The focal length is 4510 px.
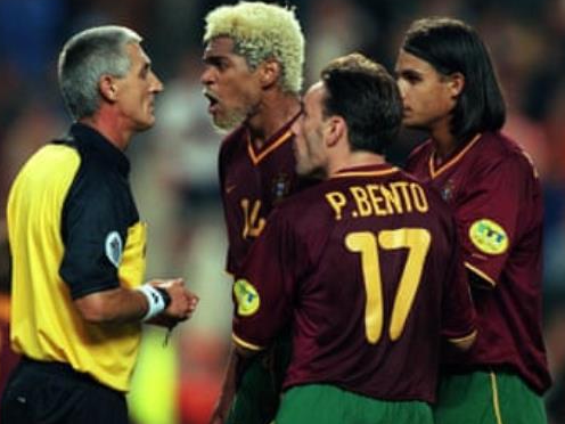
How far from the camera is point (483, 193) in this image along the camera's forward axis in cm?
1658

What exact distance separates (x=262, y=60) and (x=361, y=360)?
79.7 inches

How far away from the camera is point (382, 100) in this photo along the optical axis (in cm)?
1583

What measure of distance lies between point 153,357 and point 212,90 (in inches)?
342

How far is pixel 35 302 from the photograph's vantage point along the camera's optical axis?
646 inches

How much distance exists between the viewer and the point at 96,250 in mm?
16029

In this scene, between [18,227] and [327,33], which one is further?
[327,33]

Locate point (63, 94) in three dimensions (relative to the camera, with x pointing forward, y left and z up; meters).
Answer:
(16.70, 0.81, 0.44)

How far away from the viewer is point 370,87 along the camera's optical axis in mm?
15868

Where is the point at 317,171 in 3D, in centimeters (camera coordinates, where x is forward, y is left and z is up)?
(1602, -12, 14)

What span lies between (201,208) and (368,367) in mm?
15961

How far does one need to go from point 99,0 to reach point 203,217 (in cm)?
409

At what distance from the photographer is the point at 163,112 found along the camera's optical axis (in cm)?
3275

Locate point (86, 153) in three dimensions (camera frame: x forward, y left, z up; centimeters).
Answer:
(1640, 71, 21)

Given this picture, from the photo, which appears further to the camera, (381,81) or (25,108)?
(25,108)

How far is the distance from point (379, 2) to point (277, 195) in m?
17.3

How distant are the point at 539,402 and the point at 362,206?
1.73m

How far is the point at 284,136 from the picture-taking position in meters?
17.4

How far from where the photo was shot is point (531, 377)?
1699 centimetres

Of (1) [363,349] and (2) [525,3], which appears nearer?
(1) [363,349]

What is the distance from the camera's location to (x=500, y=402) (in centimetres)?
1681
